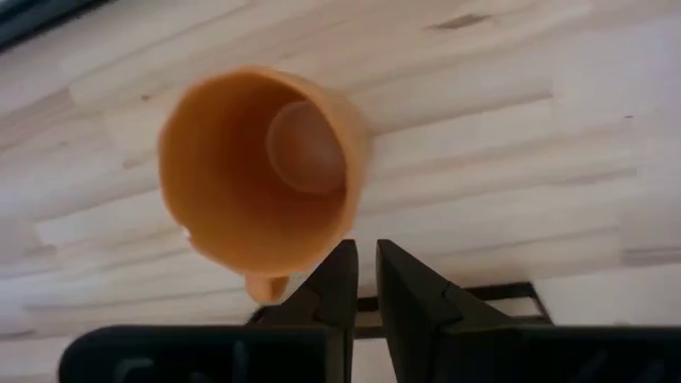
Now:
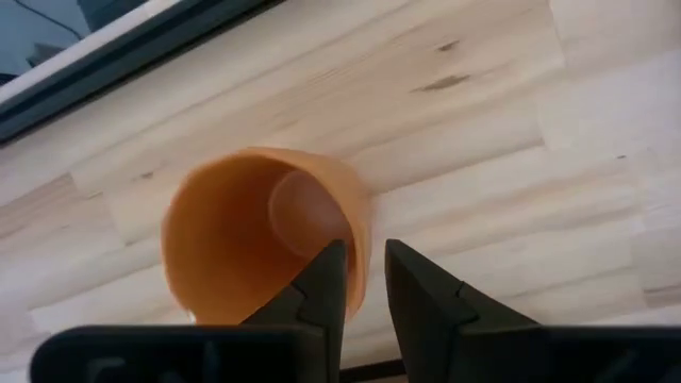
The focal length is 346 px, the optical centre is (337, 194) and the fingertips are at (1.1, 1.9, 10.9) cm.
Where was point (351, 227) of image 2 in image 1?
[348, 166]
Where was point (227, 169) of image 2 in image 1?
[228, 88]
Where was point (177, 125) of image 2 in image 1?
[179, 44]
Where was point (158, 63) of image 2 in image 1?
out of view
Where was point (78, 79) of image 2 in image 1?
out of view
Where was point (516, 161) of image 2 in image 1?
[522, 112]
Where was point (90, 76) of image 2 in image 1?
out of view
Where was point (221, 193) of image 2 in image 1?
[221, 115]
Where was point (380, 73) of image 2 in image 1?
[395, 5]
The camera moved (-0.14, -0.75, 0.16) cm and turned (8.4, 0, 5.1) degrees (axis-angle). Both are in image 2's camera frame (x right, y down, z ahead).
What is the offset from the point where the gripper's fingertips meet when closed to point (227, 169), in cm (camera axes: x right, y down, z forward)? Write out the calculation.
Same point in image 1: (228, 88)
Lens distortion: small
With the camera's turn undone = (228, 88) rotated by (-8.4, 0, -5.1) degrees = (225, 151)
Parallax in y = 151 - 169 = -18 px
Pixels from centre = 151 - 194 = -43 px
Depth = (focal length · move down - pixels from centre · move ahead) / parallax = (346 · (-0.75) - (-43) · 0.16) / (-18) = (-259.5 - (-6.88)) / (-18) = -252.62 / (-18) = 14.0 cm
Right of the camera = (x - centre x) · depth / focal length = (227 - 337) · 14.0 / 346 = -4.5 cm
Down from the camera = (y - centre y) · depth / focal length = (169 - 194) · 14.0 / 346 = -1.0 cm
From the fingertips = (right, down, depth) - fingertips = (-4.5, -1.0, 14.0) - (1.1, 1.9, 10.9) = (-5.6, -2.9, 3.1) cm
Would closing now pinch that exact spot? no
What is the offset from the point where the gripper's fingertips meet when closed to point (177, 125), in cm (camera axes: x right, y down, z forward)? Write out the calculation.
Same point in image 1: (179, 44)
Lens distortion: small
With the camera's turn undone = (179, 44) rotated by (-8.4, 0, -5.1) degrees = (177, 115)
Parallax in y = 115 - 125 = -10 px
Pixels from centre = 115 - 194 = -79 px
Depth = (focal length · move down - pixels from centre · move ahead) / parallax = (346 · (-0.75) - (-79) · 0.16) / (-10) = (-259.5 - (-12.64)) / (-10) = -246.86 / (-10) = 24.7 cm
Right of the camera = (x - centre x) · depth / focal length = (177 - 337) · 24.7 / 346 = -11.4 cm
Down from the camera = (y - centre y) · depth / focal length = (125 - 194) · 24.7 / 346 = -4.9 cm
From the fingertips = (right, down, depth) - fingertips = (-11.4, -4.9, 24.7) - (1.1, 1.9, 10.9) = (-12.5, -6.8, 13.8) cm
Would closing now pinch that exact spot? no
